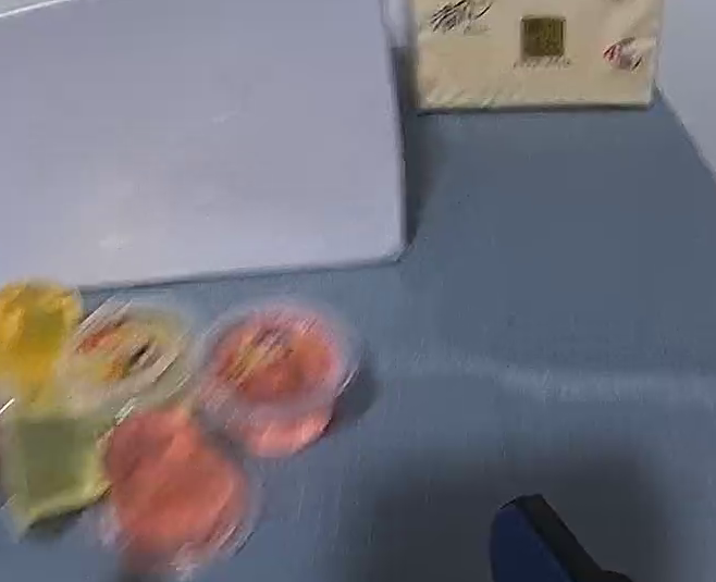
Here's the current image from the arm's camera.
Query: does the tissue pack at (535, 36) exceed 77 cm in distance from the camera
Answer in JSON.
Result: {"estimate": false}
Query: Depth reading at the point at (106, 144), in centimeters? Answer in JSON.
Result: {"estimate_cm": 21}
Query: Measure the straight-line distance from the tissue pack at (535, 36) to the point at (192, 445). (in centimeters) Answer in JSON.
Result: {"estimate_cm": 26}
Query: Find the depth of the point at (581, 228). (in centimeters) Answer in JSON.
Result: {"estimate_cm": 27}
